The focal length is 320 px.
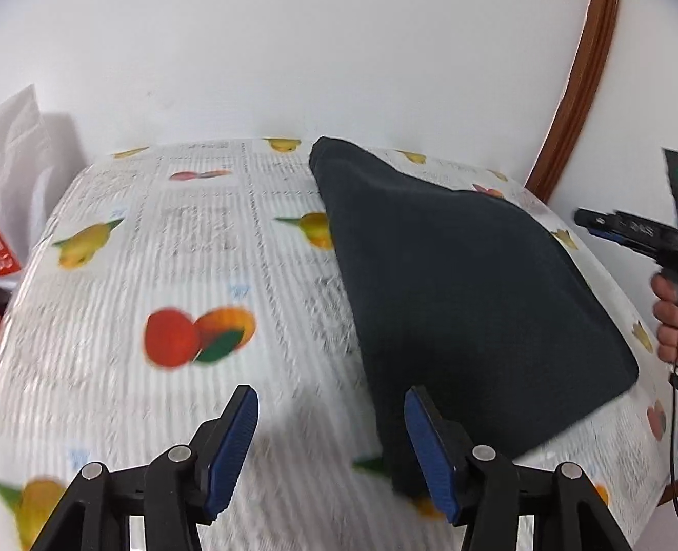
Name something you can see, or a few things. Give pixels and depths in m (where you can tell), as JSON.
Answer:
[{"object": "white bag", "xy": [8, 160]}, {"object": "worktop", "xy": [131, 381], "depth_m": 0.161}, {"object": "dark garment", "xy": [464, 304]}]

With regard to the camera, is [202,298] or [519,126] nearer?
[202,298]

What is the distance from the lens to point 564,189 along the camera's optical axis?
2.133ft

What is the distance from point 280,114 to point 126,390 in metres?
0.452

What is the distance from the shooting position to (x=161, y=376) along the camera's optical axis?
0.169 m

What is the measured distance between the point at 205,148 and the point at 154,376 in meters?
0.369

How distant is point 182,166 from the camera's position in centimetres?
36.8

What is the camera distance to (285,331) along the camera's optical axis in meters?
0.217

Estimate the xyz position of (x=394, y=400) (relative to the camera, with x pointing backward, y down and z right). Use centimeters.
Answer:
(-16.2, 6.9, 3.1)

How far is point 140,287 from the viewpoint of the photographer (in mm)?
217

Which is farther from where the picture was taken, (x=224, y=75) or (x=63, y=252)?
(x=224, y=75)

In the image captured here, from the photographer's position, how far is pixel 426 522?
133 mm

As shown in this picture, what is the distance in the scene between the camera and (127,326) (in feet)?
0.618

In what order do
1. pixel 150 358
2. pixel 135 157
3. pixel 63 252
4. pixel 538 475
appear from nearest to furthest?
pixel 538 475 < pixel 150 358 < pixel 63 252 < pixel 135 157

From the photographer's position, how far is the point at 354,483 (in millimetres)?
147

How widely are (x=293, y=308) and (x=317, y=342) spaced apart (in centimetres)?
3.5

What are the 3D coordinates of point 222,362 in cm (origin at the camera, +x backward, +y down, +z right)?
(-18.8, 5.5, -7.5)

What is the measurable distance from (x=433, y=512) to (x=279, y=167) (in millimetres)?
413
